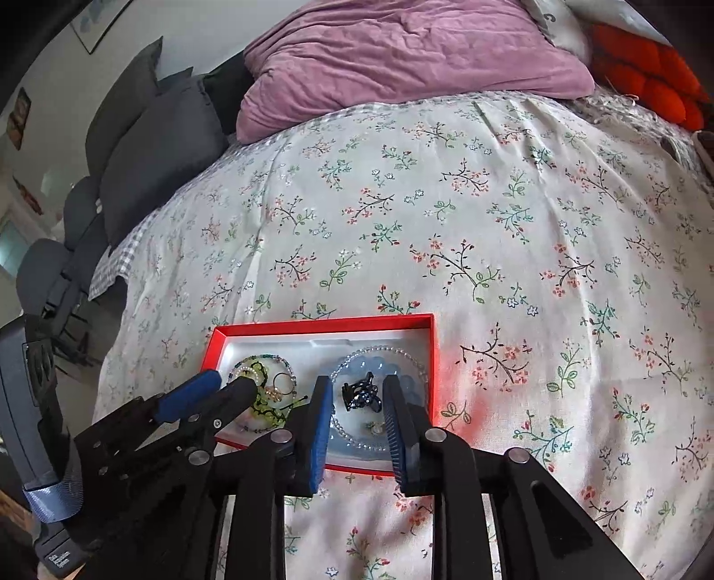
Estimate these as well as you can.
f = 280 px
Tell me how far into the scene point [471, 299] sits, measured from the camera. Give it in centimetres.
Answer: 20.7 centimetres.
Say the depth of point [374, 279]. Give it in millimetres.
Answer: 245 millimetres.
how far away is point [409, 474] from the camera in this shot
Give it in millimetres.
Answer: 64 millimetres.
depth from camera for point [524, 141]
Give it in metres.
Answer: 0.235 metres.
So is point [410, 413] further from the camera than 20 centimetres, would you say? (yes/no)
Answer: No.
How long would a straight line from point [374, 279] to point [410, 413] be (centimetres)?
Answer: 16.9 centimetres.
